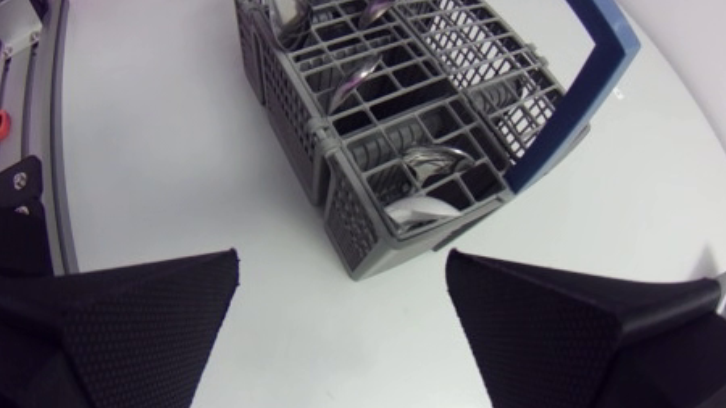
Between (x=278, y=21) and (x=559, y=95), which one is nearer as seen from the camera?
(x=278, y=21)

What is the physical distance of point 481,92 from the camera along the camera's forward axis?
17.9cm

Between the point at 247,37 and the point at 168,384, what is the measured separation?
23.6 cm

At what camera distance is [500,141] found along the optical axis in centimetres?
16.8

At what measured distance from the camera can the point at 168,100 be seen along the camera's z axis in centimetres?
28.1

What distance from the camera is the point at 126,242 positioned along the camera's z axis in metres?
0.234

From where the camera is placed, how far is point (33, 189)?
7.40 inches

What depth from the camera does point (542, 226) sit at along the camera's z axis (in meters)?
0.295

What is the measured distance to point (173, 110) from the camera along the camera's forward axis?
10.96 inches

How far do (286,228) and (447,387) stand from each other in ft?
0.543

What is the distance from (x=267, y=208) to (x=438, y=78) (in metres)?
0.155

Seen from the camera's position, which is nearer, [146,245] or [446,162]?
[446,162]

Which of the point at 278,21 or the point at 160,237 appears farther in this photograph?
the point at 160,237

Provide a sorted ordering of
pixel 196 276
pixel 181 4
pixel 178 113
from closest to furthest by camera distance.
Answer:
pixel 196 276 → pixel 178 113 → pixel 181 4

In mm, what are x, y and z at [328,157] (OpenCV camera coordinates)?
(-15, -20, 155)

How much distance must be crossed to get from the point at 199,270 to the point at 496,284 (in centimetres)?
6.9

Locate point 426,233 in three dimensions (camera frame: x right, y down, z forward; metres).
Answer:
(0.027, 0.012, 0.152)

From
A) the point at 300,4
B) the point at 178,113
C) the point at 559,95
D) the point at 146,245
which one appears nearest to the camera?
the point at 300,4

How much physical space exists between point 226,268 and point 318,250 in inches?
6.43

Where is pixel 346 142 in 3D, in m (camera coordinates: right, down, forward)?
(-0.007, -0.026, 0.155)

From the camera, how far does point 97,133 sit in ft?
0.846

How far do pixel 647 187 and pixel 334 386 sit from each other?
1.293ft

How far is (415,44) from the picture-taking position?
0.603ft
